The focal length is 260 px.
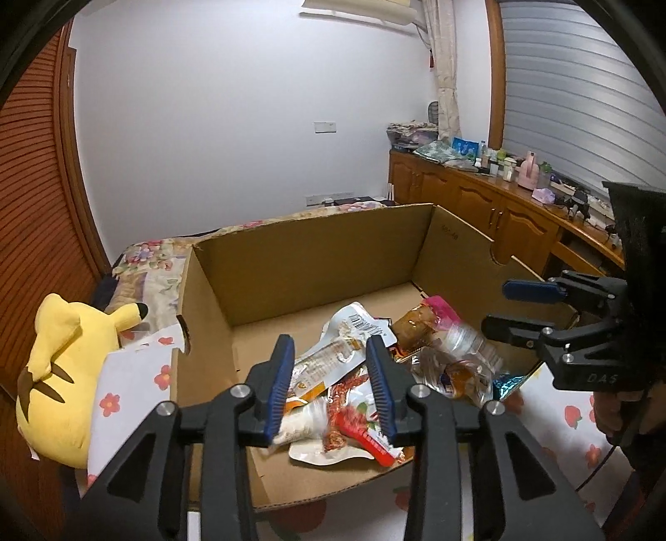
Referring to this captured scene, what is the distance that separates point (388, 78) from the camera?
1.604 m

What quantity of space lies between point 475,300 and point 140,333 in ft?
2.596

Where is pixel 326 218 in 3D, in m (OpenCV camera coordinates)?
(-0.006, -0.062, 0.275)

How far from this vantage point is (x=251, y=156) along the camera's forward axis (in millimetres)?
1654

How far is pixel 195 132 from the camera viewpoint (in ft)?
4.548

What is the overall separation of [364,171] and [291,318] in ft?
6.570

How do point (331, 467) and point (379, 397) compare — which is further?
point (331, 467)

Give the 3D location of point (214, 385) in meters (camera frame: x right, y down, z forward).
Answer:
(-0.090, 0.085, 0.171)

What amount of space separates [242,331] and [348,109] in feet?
6.433

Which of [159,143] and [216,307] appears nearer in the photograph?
[216,307]

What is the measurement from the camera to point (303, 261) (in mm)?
292

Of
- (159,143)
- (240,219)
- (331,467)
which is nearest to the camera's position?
(331,467)

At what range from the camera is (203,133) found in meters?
1.415

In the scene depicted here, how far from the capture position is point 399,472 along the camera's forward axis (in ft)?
0.549

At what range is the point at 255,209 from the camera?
6.243 feet

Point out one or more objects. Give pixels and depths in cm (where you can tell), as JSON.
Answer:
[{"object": "clear cracker packet", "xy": [298, 424]}, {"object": "open cardboard box", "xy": [316, 250], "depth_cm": 29.1}, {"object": "wooden cabinet", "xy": [478, 196], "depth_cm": 128.4}, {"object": "yellow plush toy", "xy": [62, 375]}, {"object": "floral cloth", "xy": [125, 395]}]

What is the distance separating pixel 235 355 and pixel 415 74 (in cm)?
245.1

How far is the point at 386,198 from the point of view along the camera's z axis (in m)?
2.222
